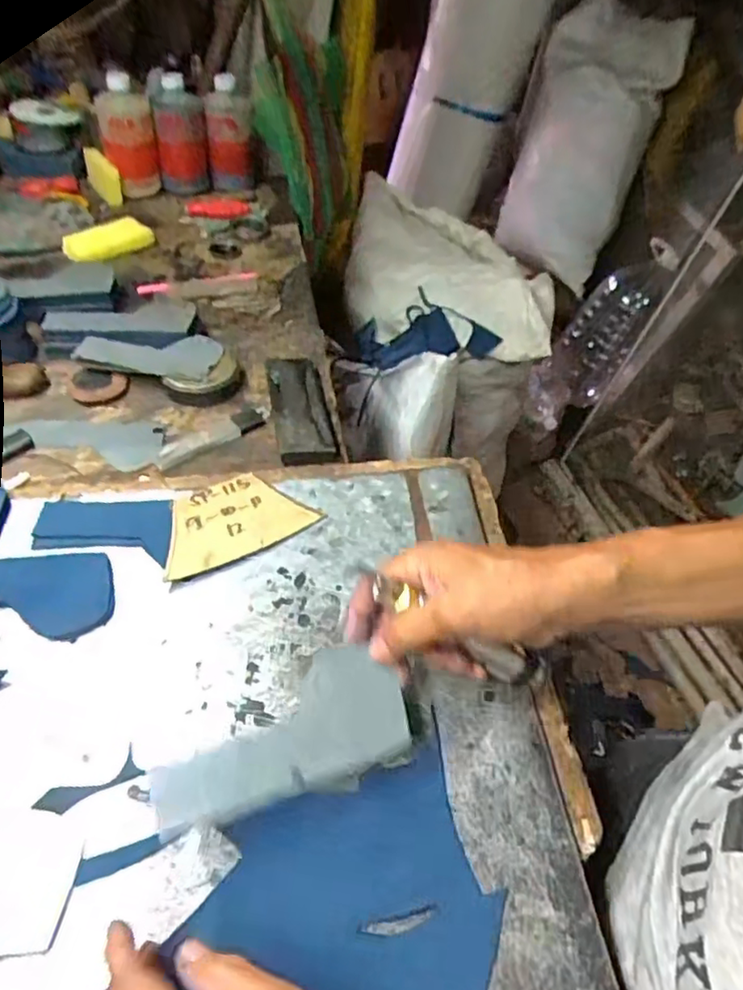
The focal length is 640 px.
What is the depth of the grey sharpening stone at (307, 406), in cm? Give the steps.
Endpoints: (286, 359), (313, 464)
Actual span ~ 10.7 cm
Apparent span = sqrt((313 - 286)**2 + (464 - 359)**2) = 108 px
Depth = focal length * actual span / apparent span = 640 * 10.7 / 108 = 63.4 cm
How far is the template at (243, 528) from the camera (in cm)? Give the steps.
Endpoints: (164, 578), (322, 515)
Actual span ~ 13.4 cm
Apparent span = sqrt((322 - 164)**2 + (578 - 515)**2) = 170 px
Depth = focal length * actual span / apparent span = 640 * 13.4 / 170 = 50.4 cm
